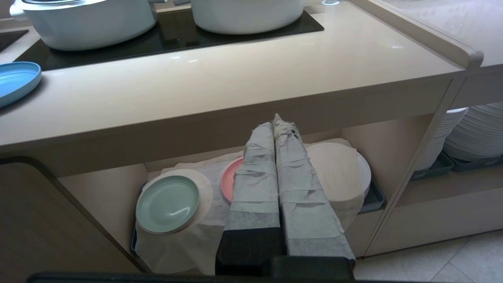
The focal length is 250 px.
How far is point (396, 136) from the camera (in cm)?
67.9
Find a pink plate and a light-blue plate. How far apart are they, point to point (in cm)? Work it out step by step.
Pink plate: at (228, 174), depth ≈ 82.0 cm
Light-blue plate: at (168, 201), depth ≈ 77.3 cm
Difference across the image ≈ 19.6 cm
Depth difference = 82.0 - 77.3 = 4.7 cm
Total distance = √(difference across the image² + depth difference²) = √(19.6² + 4.7²) = 20.2 cm
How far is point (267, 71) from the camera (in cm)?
49.3
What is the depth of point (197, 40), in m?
0.64
